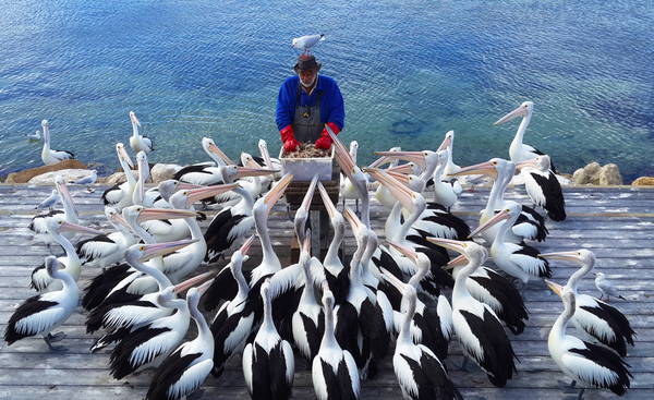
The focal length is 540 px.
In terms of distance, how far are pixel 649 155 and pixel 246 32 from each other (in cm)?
1180

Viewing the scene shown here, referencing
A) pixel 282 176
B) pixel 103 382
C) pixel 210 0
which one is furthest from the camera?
pixel 210 0

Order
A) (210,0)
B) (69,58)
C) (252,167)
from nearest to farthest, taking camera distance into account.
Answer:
(252,167)
(69,58)
(210,0)

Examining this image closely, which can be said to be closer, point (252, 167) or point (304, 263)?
point (304, 263)

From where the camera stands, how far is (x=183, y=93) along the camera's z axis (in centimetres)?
1422

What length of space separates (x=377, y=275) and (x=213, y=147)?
2.92 meters

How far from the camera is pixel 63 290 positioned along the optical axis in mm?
4480

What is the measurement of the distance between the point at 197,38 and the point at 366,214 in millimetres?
13740

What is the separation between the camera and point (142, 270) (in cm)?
441

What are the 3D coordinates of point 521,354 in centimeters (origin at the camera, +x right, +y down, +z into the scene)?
(155, 123, 429)

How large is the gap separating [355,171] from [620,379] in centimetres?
264

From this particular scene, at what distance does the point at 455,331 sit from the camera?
168 inches

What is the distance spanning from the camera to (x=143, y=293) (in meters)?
4.62

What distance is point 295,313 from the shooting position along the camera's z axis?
4223 millimetres

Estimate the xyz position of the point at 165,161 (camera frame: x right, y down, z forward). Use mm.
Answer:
(-3453, -814, 11469)

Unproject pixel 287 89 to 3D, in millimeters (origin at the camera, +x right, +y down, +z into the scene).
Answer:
(-405, -1121, 5477)

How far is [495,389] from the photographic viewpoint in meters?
3.97

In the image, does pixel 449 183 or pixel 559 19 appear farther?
pixel 559 19

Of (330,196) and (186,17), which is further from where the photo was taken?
(186,17)

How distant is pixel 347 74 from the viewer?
46.5 ft

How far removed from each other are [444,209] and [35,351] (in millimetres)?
4101

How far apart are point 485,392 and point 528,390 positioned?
1.03 ft

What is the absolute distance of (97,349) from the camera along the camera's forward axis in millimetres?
4082
